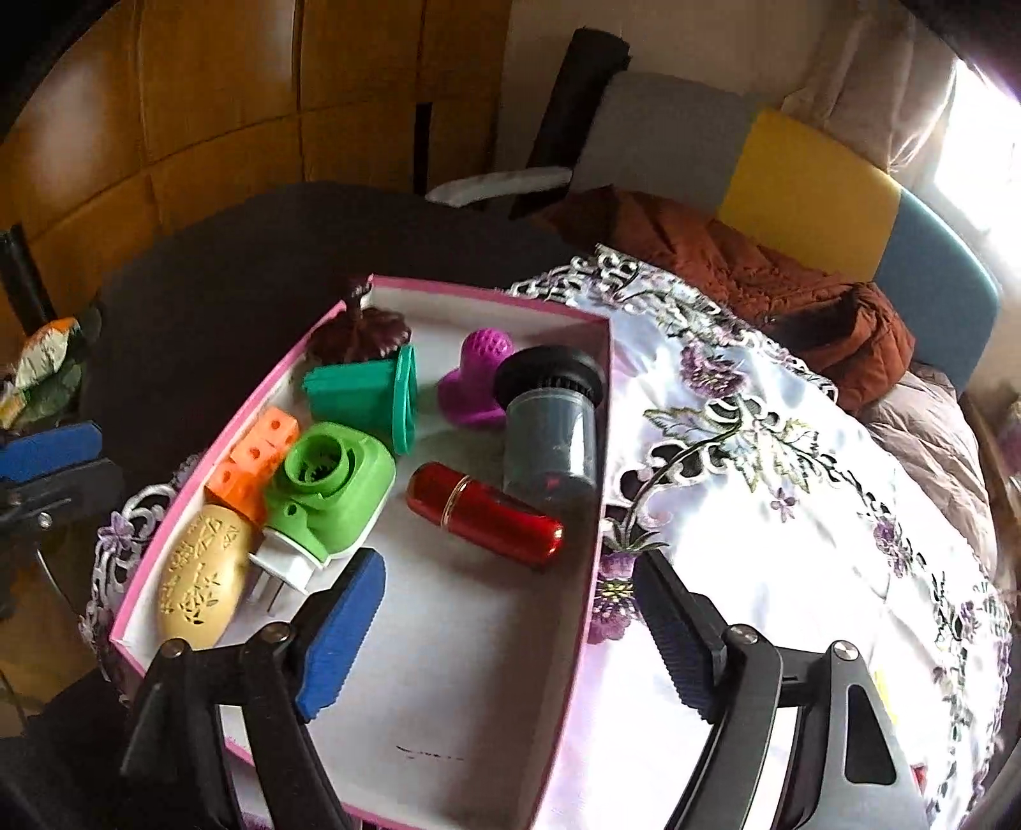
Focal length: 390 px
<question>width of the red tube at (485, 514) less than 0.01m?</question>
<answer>no</answer>
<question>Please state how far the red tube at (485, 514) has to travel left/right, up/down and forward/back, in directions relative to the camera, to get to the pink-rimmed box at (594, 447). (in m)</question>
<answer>0.048m to the right, then 0.027m up, then 0.014m forward</answer>
